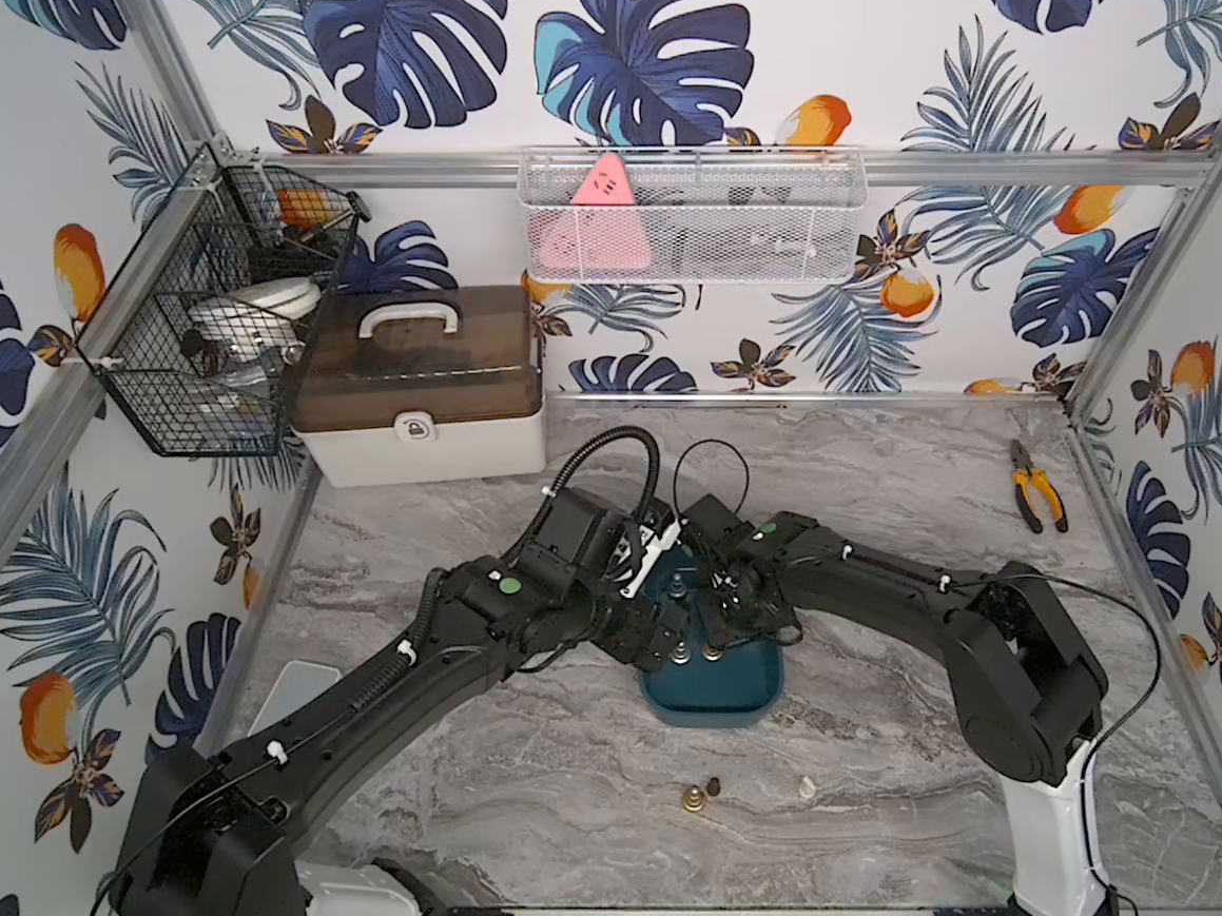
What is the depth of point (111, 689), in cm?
78.9
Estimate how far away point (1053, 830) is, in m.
0.584
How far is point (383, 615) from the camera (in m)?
1.003
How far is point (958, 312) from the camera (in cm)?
114.8
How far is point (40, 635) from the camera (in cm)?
69.4
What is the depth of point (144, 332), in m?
0.773
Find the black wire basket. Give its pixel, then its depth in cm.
(198, 336), 85.3 cm
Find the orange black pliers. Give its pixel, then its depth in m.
(1028, 480), 1.135 m
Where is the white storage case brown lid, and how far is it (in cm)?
(412, 384), 104.1 cm
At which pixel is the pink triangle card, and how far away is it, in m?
(603, 214), 0.942 m
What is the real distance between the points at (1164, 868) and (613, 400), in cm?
94.1
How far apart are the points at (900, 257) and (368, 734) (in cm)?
91.3
